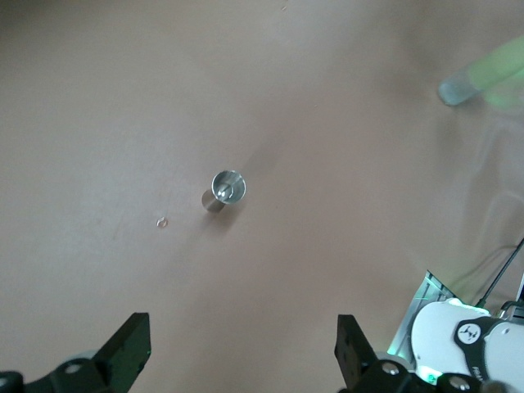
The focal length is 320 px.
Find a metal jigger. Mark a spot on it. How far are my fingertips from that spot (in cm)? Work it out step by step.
Where the fingertips would meet: at (245, 319), depth: about 16.4 cm
Metal jigger: at (228, 184), depth: about 45.3 cm
Forward = object depth - fingertip depth = 45.3 - 16.4 = 28.9 cm
Right of the fingertips: about -4.3 cm
Down from the fingertips: about -8.4 cm
Total distance = sqrt(forward^2 + right^2 + down^2) = sqrt(28.9^2 + (-4.3)^2 + (-8.4)^2) = 30.4 cm
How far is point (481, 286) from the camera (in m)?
0.723
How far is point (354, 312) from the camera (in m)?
0.601
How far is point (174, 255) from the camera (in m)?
0.510
